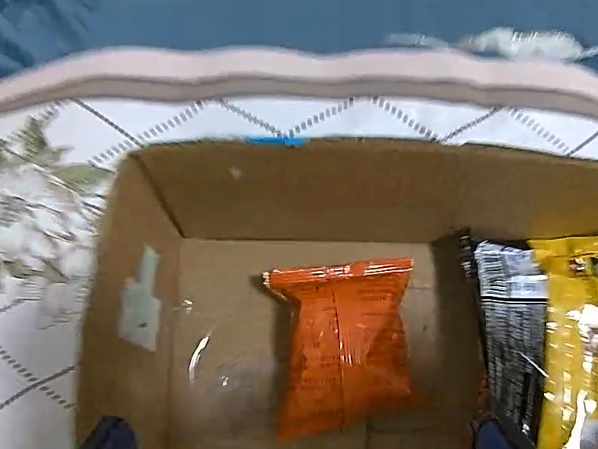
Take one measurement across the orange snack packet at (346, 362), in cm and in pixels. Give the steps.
Real size ≈ 8.8 cm
Edge pixels: (336, 267), (353, 425)
Size in pixels = √((353 - 336)² + (425 - 267)²) = 159 px
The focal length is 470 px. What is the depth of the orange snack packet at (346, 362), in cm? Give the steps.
Depth = focal length × real size / size in pixels = 470 × 8.8 / 159 = 26.0 cm
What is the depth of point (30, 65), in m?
0.551
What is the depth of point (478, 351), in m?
0.276
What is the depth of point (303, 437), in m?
0.263
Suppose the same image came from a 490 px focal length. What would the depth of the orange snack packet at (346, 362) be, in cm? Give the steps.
Depth = focal length × real size / size in pixels = 490 × 8.8 / 159 = 27.1 cm
